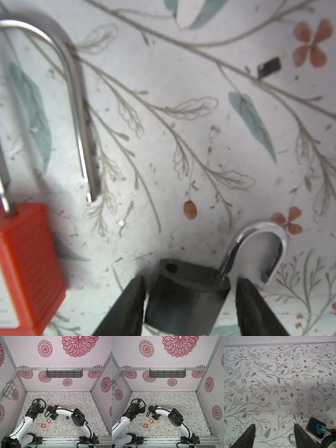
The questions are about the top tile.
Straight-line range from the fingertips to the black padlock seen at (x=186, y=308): 0.011 meters.
